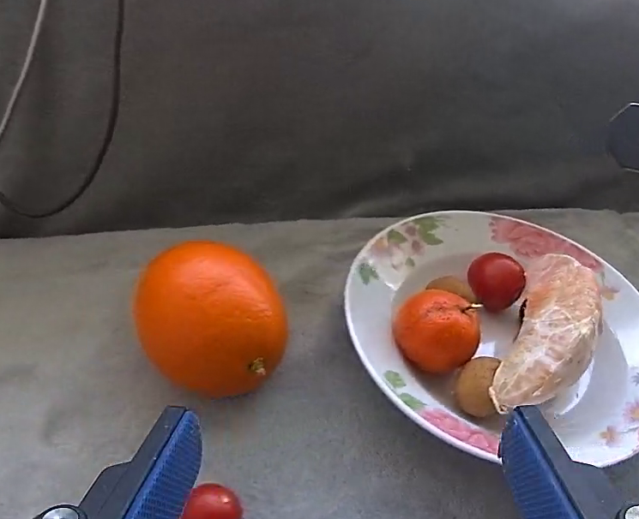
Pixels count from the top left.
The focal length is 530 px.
[request] How far into the scene is the surface at (486, 420), counting from the camera?
a. 8.5 in
b. 5.8 in
[reply] a. 8.5 in
[request] Looking at this photo, what's the depth of the surface at (232, 26)?
a. 10.7 in
b. 51.5 in
c. 4.9 in
d. 23.4 in
[reply] a. 10.7 in
[request] I need to know: is the surface at (550, 293) nearer the camera than the surface at (151, 482) is?
a. No
b. Yes
[reply] a. No
[request] The surface at (50, 75) or the surface at (168, 285), farther from camera?
a. the surface at (168, 285)
b. the surface at (50, 75)
[reply] b. the surface at (50, 75)
[request] distance camera the surface at (78, 70)
a. 5.9 in
b. 10.3 in
[reply] b. 10.3 in
[request] Distance of the surface at (78, 70) relative to the surface at (232, 26)?
a. 3.6 in
b. 7.0 in
[reply] a. 3.6 in
